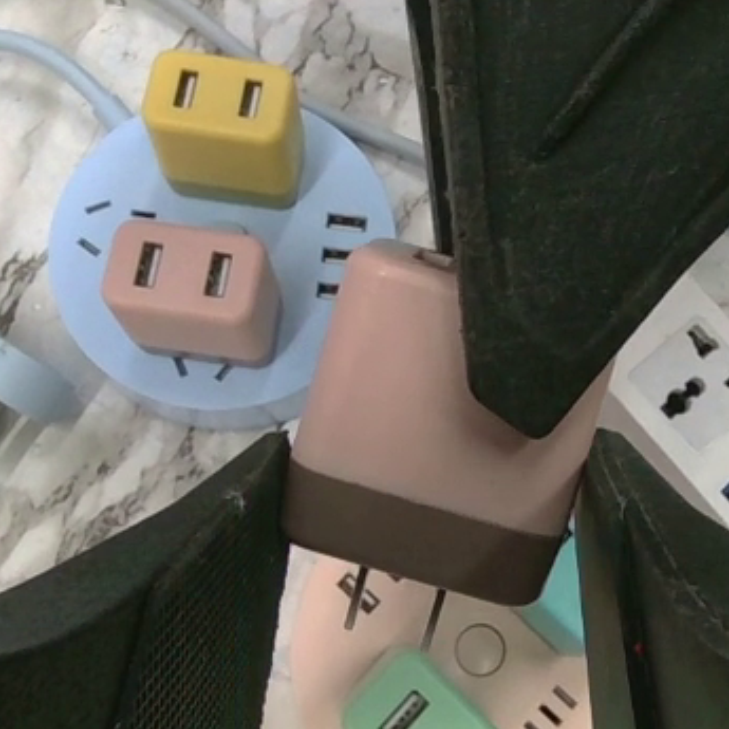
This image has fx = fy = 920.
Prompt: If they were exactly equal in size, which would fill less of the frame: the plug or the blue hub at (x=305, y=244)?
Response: the blue hub

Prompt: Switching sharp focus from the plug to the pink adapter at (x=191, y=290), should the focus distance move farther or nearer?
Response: farther

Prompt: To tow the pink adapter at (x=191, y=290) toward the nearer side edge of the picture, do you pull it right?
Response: no

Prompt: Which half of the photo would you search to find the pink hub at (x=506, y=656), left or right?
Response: right

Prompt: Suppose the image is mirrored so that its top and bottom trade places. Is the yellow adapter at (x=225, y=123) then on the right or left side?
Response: left

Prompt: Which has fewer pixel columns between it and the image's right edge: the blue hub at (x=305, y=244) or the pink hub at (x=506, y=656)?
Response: the pink hub

